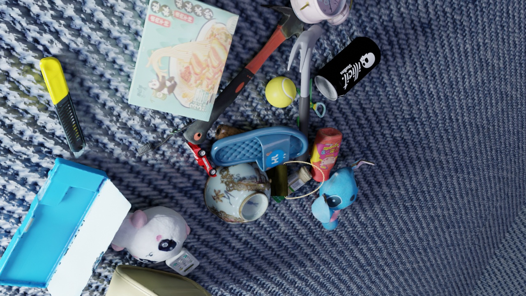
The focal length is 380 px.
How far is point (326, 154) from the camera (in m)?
0.896
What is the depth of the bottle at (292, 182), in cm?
93.0
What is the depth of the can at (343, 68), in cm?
86.0
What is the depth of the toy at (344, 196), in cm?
101.8
